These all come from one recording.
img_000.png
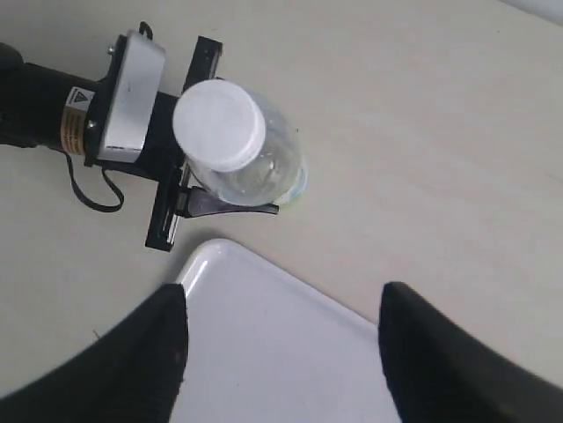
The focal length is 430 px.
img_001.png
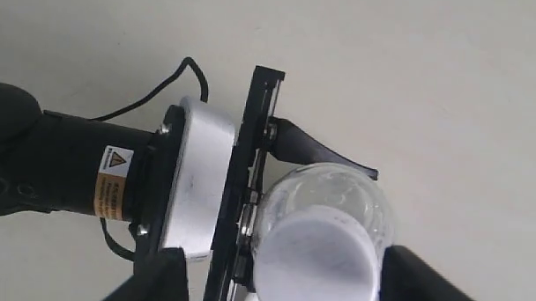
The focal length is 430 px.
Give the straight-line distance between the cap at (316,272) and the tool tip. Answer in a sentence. Measured at the fingertips, my distance to the cap at (316,272) is 9 mm.
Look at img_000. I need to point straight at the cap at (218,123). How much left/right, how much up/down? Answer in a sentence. To point right at the cap at (218,123), I need to shift 27 mm left and 37 mm up.
